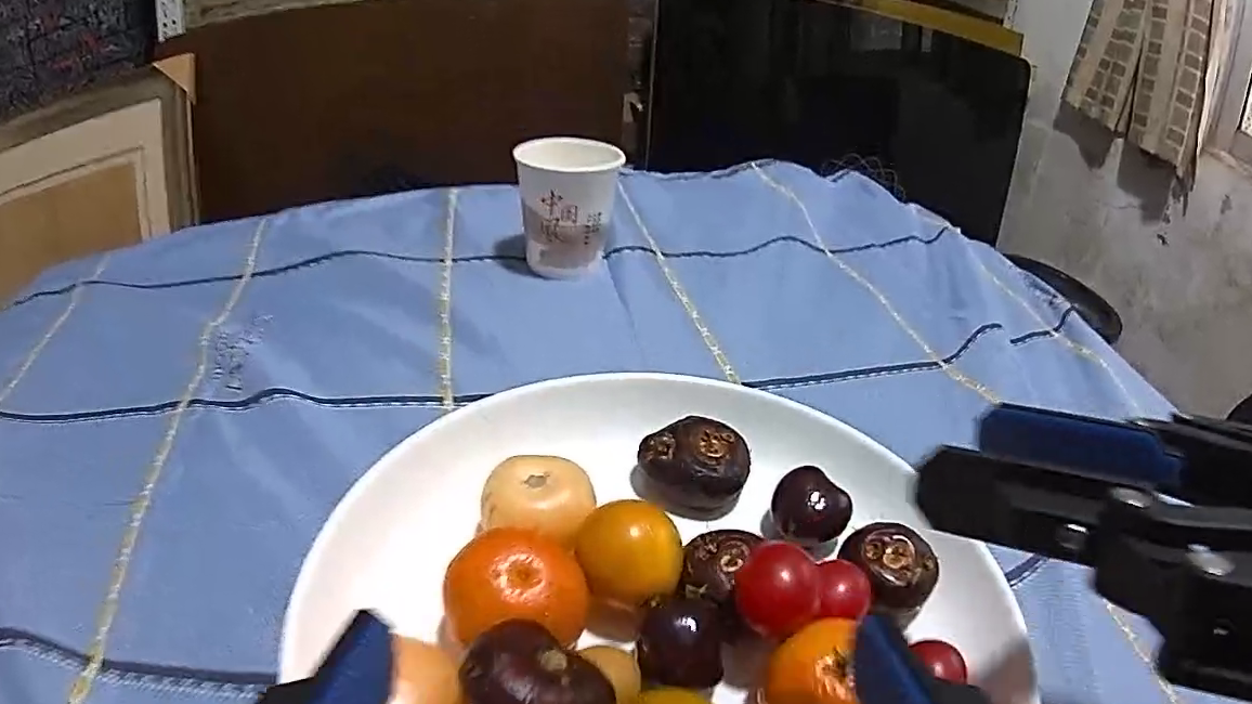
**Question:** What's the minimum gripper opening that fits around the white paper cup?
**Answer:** It measures about 0.061 metres.

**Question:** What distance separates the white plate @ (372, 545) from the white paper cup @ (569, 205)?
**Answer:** approx 0.265 metres

